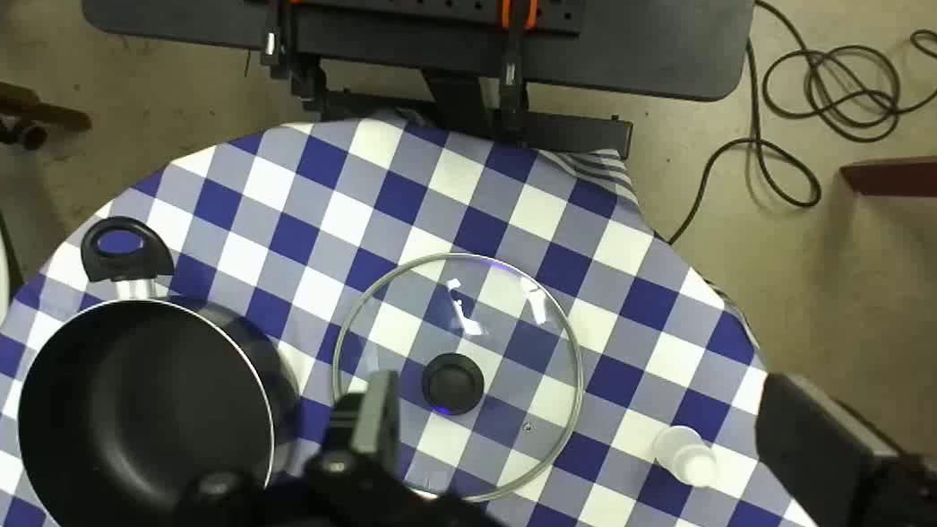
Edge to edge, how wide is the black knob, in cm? 5.6 centimeters
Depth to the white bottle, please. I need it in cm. 54.4 centimeters
